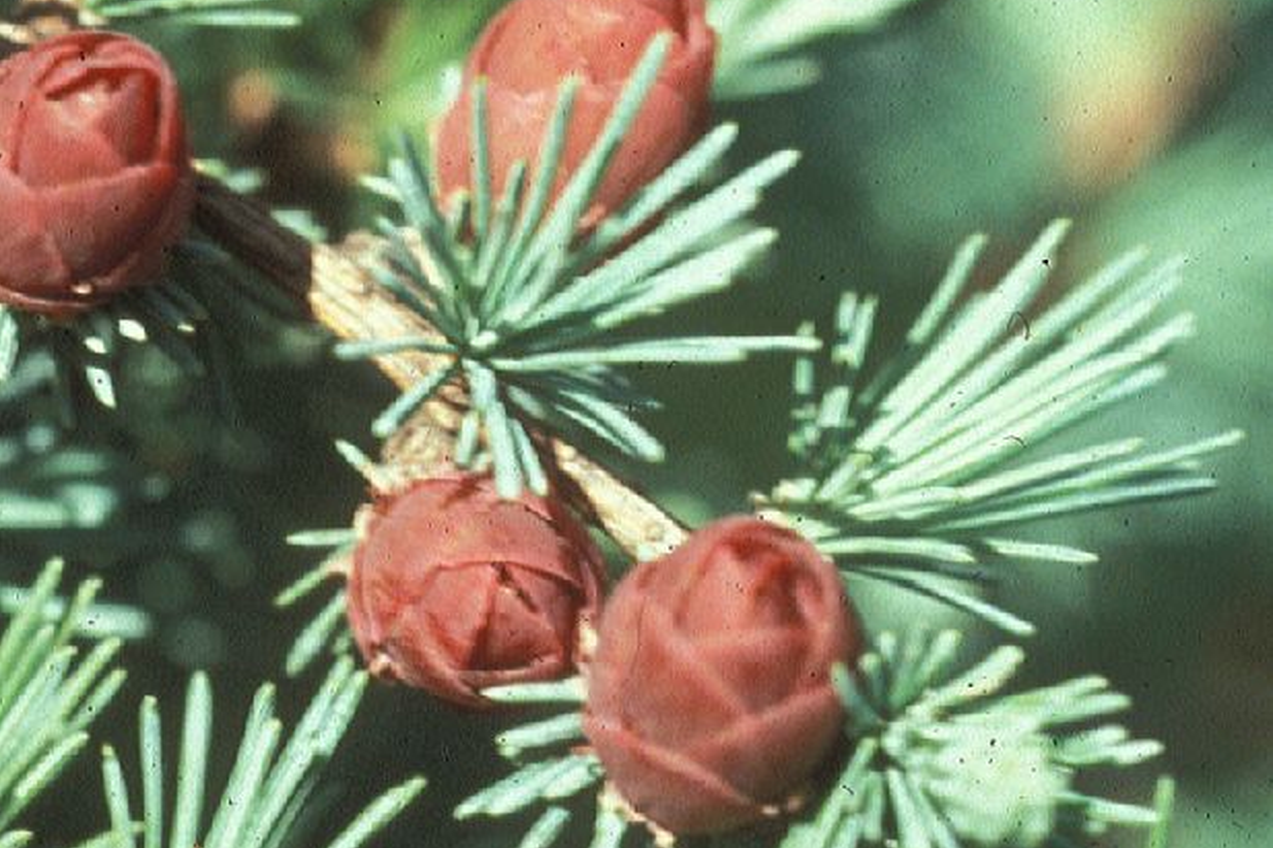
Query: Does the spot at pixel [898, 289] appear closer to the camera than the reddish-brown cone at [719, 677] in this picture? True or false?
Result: False.
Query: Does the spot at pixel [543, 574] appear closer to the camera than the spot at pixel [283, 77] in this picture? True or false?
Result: True.
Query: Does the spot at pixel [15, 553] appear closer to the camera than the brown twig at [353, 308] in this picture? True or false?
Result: False.
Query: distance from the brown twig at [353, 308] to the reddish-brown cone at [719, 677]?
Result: 27 millimeters.
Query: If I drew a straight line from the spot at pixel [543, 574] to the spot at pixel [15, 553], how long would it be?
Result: 45 millimeters.
